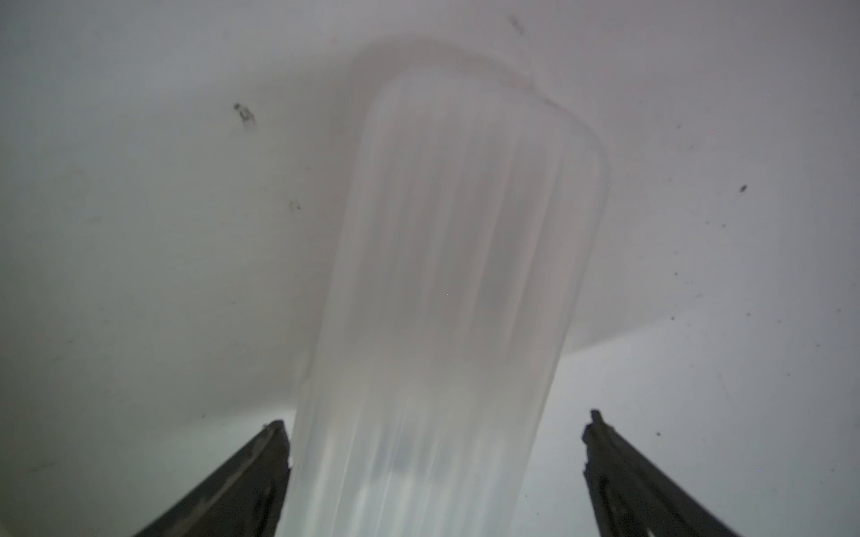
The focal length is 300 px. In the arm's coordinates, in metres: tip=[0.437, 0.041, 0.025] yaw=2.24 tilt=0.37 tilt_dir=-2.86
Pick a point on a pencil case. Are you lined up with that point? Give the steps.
Pencil case: at (447, 279)
Going straight down, the gripper lands at: (436, 407)
Gap right in the picture ≈ 0.003 m
Gap up in the picture ≈ 0.046 m
Picture right, in the arm's axes = (cos(yaw), sin(yaw)) = (cos(2.24), sin(2.24)) = (-0.620, 0.784)
Picture up, in the arm's axes = (-sin(yaw), cos(yaw)) = (-0.784, -0.620)
Move = gap right * picture right + gap up * picture up = 0.003 * (-0.620, 0.784) + 0.046 * (-0.784, -0.620) = (-0.038, -0.026) m
Target = tip + move = (0.437, 0.041) + (-0.038, -0.026) = (0.399, 0.015) m
Length of the move = sqrt((-0.038)^2 + (-0.026)^2) = 0.046 m
Lined up (within 0.02 m)? 0.046 >= 0.02, so no
